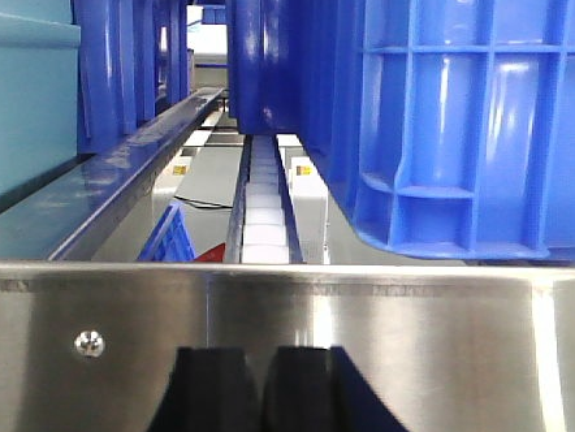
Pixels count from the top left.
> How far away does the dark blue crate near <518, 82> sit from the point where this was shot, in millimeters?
The image puts the dark blue crate near <518, 82> at a depth of 250 millimeters.
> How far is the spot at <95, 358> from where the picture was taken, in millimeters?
From where the picture was taken, the spot at <95, 358> is about 205 millimeters away.
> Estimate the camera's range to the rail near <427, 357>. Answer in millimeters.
The rail near <427, 357> appears at a camera distance of 212 millimeters.
